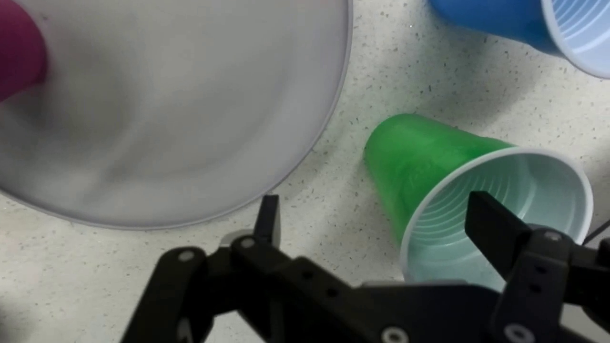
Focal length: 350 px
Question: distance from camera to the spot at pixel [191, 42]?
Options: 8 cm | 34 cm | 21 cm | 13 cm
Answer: 21 cm

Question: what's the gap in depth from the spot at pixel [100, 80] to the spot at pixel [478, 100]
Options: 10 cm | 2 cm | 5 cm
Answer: 5 cm

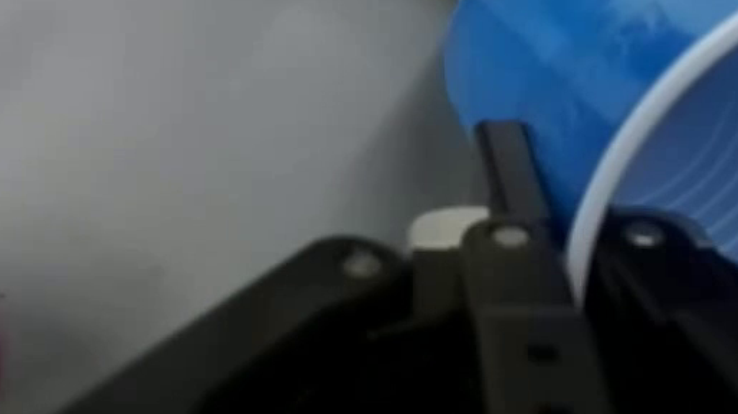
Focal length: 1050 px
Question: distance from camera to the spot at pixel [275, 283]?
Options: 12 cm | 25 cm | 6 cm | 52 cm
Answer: 12 cm

